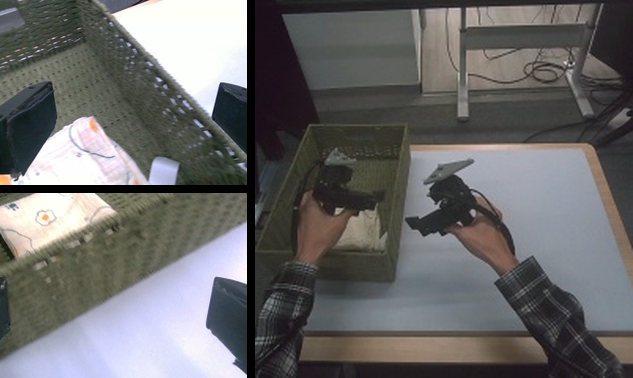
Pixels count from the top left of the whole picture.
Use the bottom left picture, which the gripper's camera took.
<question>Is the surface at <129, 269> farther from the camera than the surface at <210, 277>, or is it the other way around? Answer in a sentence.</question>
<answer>Out of the surface at <129, 269> and the surface at <210, 277>, the one further from the camera is the surface at <210, 277>.</answer>
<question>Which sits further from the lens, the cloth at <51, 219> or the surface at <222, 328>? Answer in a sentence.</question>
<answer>Of the surface at <222, 328> and the cloth at <51, 219>, the one farther from the camera is the cloth at <51, 219>.</answer>
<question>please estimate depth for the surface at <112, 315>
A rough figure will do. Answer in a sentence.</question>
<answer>Relative to the camera, the surface at <112, 315> sits at a depth of 10 in.</answer>
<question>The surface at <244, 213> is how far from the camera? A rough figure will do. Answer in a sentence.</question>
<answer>Seen from the camera, the surface at <244, 213> lies at a depth of 12 in.</answer>
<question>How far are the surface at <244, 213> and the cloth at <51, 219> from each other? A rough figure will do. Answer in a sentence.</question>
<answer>As the crow flies, the surface at <244, 213> to the cloth at <51, 219> is 10 in.</answer>
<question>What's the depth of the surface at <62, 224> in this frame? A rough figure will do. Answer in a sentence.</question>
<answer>The image puts the surface at <62, 224> at a depth of 11 in.</answer>
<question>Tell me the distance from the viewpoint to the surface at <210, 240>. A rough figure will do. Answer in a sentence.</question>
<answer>From the viewpoint of this photo, the surface at <210, 240> is 12 in away.</answer>
